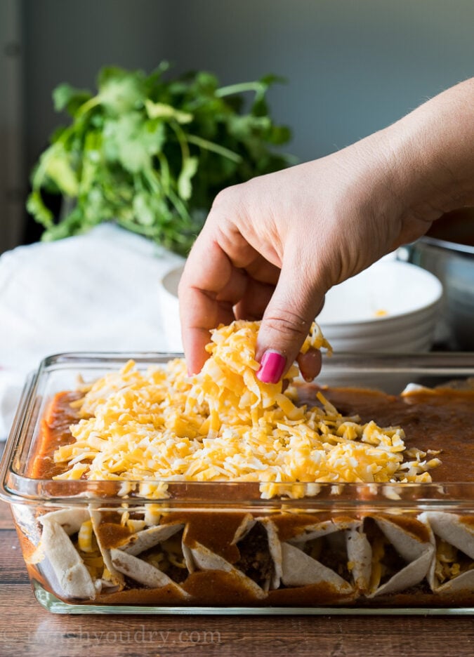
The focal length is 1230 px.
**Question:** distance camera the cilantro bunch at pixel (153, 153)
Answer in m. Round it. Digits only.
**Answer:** 1.01

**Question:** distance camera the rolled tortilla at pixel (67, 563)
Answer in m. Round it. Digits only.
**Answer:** 0.55

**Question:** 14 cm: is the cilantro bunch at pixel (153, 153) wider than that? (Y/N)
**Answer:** Y

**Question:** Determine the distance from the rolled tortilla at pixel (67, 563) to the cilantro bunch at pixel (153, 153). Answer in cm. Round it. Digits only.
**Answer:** 53

